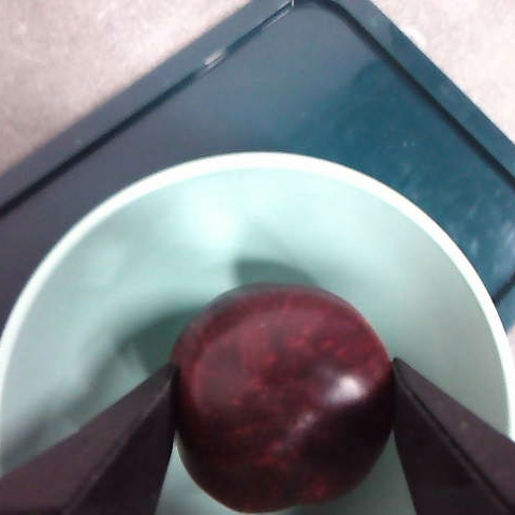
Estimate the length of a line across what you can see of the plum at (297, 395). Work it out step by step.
Physical span ≈ 4.9 cm
Edge pixels: (177, 404), (392, 389)
Apparent span = √((392 − 177)² + (404 − 389)²) = 216 px
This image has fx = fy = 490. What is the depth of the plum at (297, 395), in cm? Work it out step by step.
Depth = focal length × physical span ÷ apparent span = 490 × 4.9 ÷ 216 = 11.1 cm
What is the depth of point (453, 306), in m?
0.131
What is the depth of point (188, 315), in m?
0.167
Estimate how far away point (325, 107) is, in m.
0.198
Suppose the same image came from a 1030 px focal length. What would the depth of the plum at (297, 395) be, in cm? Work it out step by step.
Depth = focal length × physical span ÷ apparent span = 1030 × 4.9 ÷ 216 = 23.4 cm
